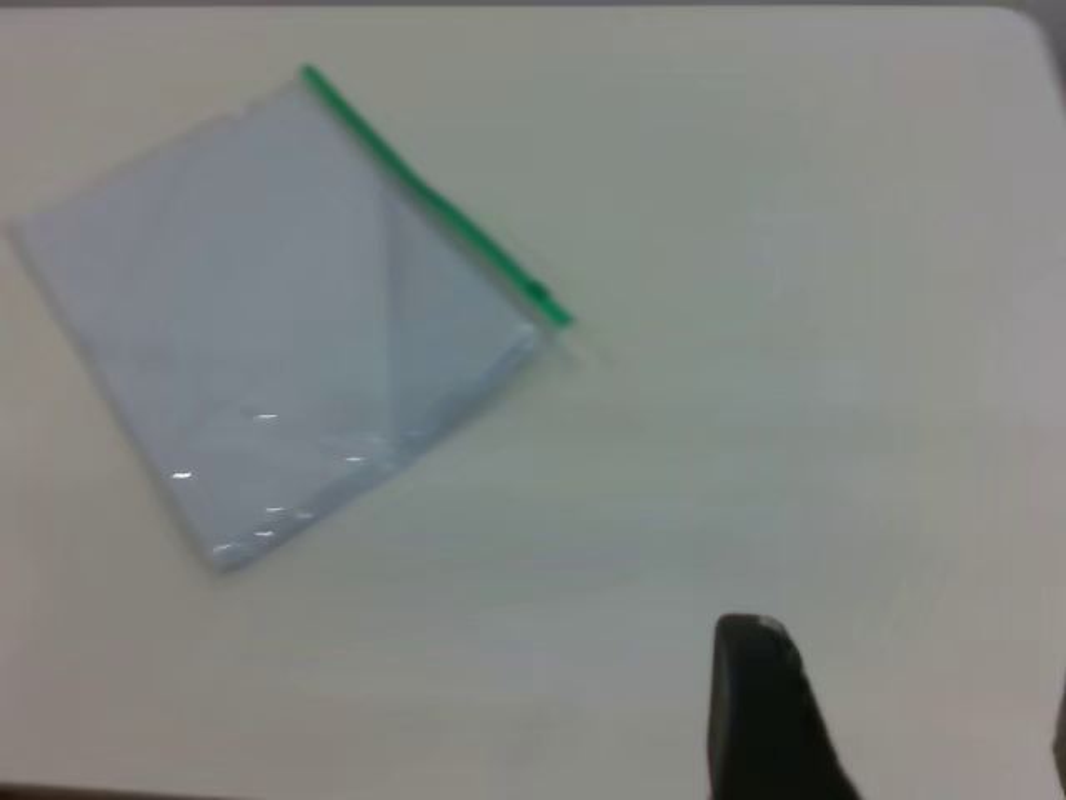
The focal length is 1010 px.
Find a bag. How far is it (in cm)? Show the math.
Pixel: (268, 319)
Edges: (112, 405), (441, 200)
Apparent size = √((441 - 112)² + (405 - 200)²) = 388 px
Physical size ≈ 22.9 cm
Depth = focal length · physical size / apparent size = 1010 · 22.9 / 388 = 59.6 cm
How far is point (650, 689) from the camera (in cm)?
47.7
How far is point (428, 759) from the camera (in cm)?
46.7
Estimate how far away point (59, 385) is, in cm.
59.4
